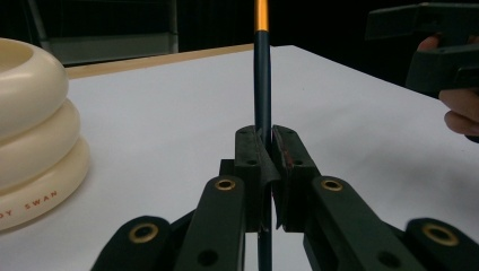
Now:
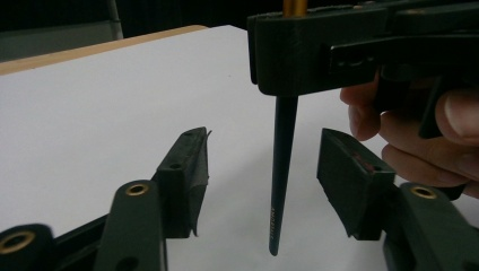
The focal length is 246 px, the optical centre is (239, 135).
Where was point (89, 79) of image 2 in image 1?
[189, 80]
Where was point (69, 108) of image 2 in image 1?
[180, 101]
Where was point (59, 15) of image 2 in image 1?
[128, 25]
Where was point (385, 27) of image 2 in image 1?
moved
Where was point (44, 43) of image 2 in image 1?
[112, 49]
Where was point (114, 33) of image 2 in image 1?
[171, 45]
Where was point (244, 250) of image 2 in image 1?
hidden
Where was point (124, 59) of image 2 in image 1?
[212, 67]
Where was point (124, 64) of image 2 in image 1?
[213, 71]
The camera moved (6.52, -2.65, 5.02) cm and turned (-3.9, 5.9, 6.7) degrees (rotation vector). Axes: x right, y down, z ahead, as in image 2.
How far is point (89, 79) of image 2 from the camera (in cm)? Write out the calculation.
Match in image 1: (189, 80)
Lens distortion: small
Corrected for the turn = (189, 80) rotated by (3.9, -5.9, -6.7) degrees = (153, 68)
Disparity in x = 153 - 89 = 64 px
Pixels from centre = 153 - 239 = -86 px
Depth = (focal length * move right - pixels from centre * move ahead) / disparity = (246 * 6.52 - (-86) * 5.02) / 64 = (1603.92 - (-431.72)) / 64 = 2035.64 / 64 = 31.8 cm
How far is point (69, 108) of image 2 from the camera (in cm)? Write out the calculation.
Match in image 1: (180, 101)
Lens distortion: small
Corrected for the turn = (180, 101) rotated by (3.9, -5.9, -6.7) degrees = (147, 91)
Disparity in x = 147 - 69 = 78 px
Pixels from centre = 147 - 239 = -92 px
Depth = (focal length * move right - pixels from centre * move ahead) / disparity = (246 * 6.52 - (-92) * 5.02) / 78 = (1603.92 - (-461.84)) / 78 = 2065.76 / 78 = 26.5 cm
